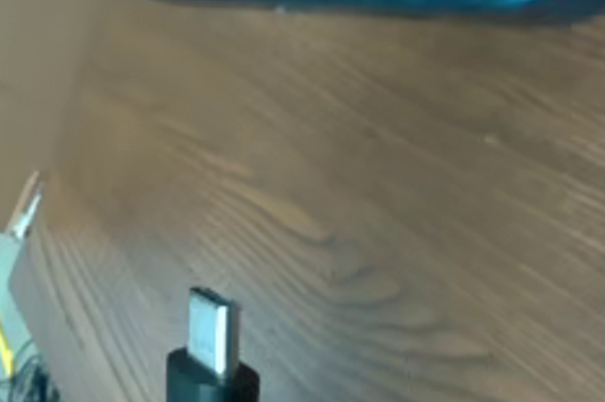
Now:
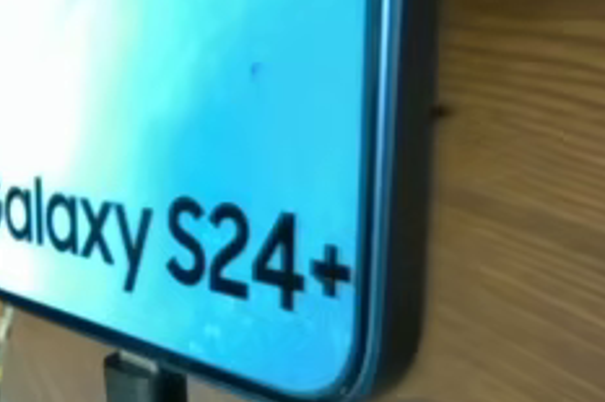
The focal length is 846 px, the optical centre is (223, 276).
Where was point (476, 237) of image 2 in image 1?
[581, 205]
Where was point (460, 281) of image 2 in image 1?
[555, 247]
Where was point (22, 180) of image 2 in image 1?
moved
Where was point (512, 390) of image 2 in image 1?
[593, 363]
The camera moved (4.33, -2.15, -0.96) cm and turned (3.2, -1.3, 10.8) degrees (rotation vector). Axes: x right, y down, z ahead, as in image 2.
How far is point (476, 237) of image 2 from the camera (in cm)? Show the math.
Match in image 1: (581, 205)
Lens distortion: small
With the camera's turn undone = (581, 205) rotated by (-3.2, 1.3, -10.8) degrees = (586, 184)
Parallax in x = 586 - 476 = 110 px
Pixels from centre = 586 - 223 = 363 px
Depth = (focal length * move right - pixels from centre * move ahead) / parallax = (846 * 4.33 - 363 * (-0.96)) / 110 = (3663.18 - (-348.48)) / 110 = 4011.66 / 110 = 36.5 cm
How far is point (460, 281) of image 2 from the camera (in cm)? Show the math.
Match in image 1: (555, 247)
Lens distortion: small
With the camera's turn undone = (555, 247) rotated by (-3.2, 1.3, -10.8) degrees = (569, 230)
Parallax in x = 569 - 460 = 109 px
Pixels from centre = 569 - 223 = 346 px
Depth = (focal length * move right - pixels from centre * move ahead) / parallax = (846 * 4.33 - 346 * (-0.96)) / 109 = (3663.18 - (-332.16)) / 109 = 3995.34 / 109 = 36.7 cm
